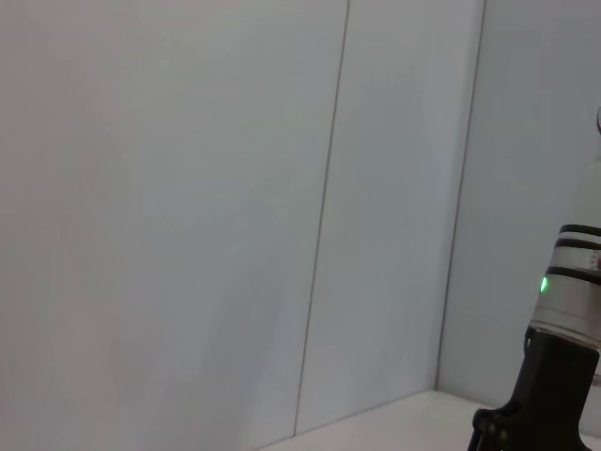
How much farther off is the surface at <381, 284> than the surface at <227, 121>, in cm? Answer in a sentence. I'd say 26.3 centimetres.
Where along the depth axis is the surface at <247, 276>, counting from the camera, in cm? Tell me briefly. 57.7 centimetres from the camera.
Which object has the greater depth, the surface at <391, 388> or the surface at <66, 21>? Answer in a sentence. My answer is the surface at <391, 388>.
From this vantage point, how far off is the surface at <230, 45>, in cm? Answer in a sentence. The surface at <230, 45> sits about 52.3 centimetres away.
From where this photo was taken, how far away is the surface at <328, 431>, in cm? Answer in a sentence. I'd say 70.2 centimetres.
